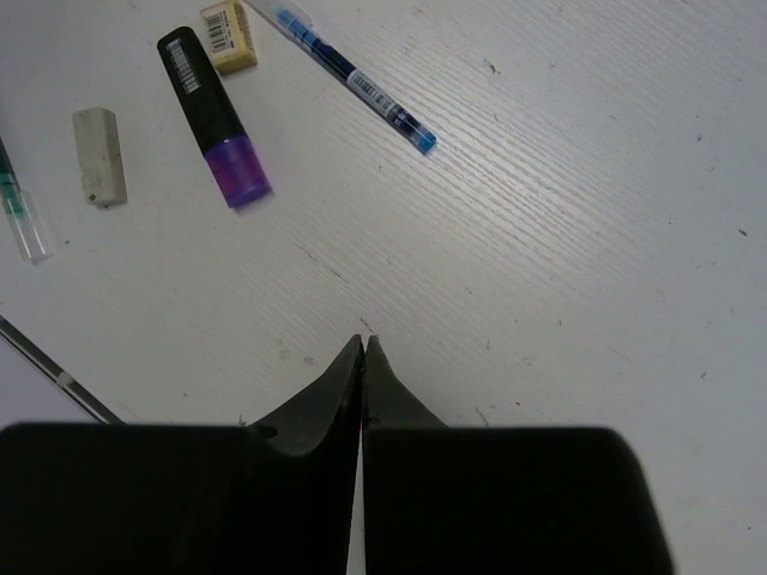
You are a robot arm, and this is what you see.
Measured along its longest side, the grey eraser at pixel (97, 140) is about 5.7 centimeters.
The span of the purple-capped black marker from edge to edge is 2.6 centimeters.
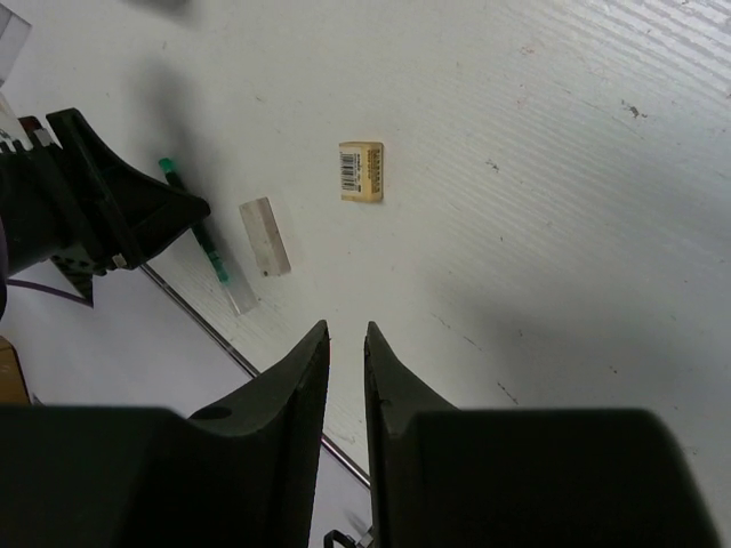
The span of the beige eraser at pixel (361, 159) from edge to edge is 2.4 centimeters.
